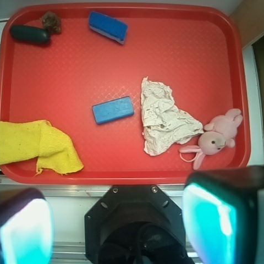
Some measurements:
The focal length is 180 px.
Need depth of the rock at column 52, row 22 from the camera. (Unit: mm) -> Approximately 302 mm.
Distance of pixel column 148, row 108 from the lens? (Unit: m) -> It's 0.305 m away.
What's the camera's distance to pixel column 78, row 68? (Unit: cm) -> Pixel column 78, row 68 sits about 31.4 cm away.
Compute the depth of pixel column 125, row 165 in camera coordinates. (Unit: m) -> Approximately 0.307 m.
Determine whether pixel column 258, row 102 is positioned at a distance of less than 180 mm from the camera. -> No
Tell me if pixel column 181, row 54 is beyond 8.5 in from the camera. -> Yes
